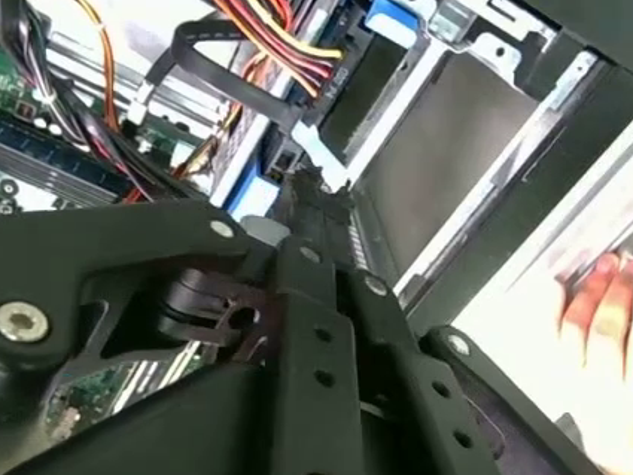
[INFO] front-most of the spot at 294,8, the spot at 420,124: The spot at 294,8
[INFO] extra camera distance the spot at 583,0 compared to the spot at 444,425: 97 millimetres
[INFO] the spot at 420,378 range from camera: 95 millimetres
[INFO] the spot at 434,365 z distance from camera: 101 millimetres
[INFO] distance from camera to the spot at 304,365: 83 millimetres
